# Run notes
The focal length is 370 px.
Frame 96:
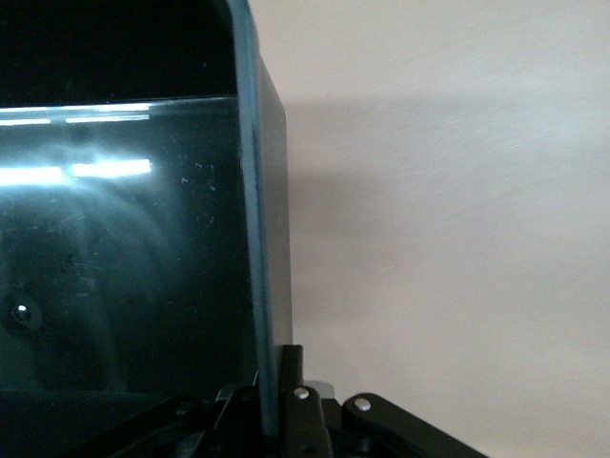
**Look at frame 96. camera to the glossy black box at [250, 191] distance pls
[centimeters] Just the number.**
8.9

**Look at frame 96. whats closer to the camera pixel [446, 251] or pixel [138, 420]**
pixel [138, 420]

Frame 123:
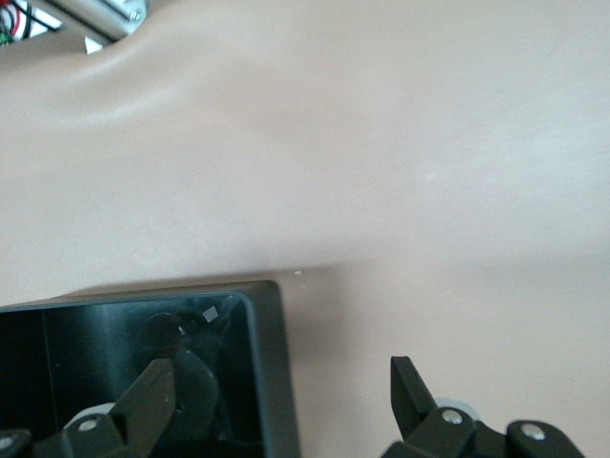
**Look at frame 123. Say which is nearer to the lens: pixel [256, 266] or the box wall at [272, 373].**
box wall at [272, 373]

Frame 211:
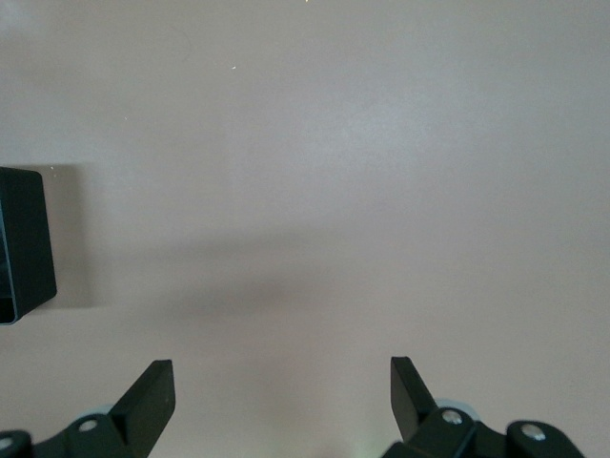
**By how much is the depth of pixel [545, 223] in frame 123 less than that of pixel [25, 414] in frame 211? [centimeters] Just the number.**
37.5

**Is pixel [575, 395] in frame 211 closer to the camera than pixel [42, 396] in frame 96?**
No.

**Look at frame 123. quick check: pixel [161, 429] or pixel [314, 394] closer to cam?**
pixel [161, 429]

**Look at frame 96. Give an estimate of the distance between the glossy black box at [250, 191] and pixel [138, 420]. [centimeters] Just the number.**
7.4

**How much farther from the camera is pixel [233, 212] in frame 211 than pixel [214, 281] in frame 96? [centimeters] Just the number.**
40.9

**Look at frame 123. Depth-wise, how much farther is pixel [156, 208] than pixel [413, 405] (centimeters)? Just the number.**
28.2

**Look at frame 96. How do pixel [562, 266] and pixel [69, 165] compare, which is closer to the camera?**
pixel [69, 165]

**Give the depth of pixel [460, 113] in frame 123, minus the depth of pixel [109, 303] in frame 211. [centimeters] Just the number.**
-32.8

